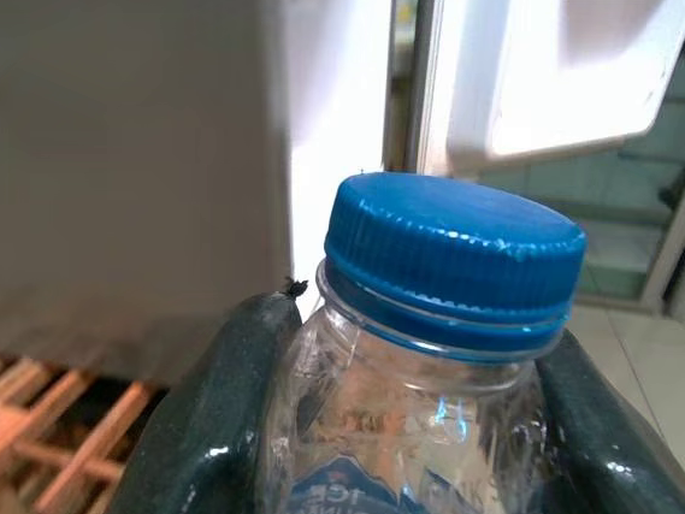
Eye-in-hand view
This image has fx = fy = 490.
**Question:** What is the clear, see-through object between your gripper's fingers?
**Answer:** A plastic bottle

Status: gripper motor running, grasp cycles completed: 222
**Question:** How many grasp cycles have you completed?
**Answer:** I have completed 222 grasp cycles.

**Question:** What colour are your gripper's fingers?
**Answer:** Black

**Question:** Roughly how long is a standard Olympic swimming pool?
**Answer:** 50 metres

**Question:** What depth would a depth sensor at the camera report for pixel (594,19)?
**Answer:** 0.586 metres

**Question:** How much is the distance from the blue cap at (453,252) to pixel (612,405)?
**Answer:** 0.030 metres

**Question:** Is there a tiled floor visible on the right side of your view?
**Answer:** Yes, there is.

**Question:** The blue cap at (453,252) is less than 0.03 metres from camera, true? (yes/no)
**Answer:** no

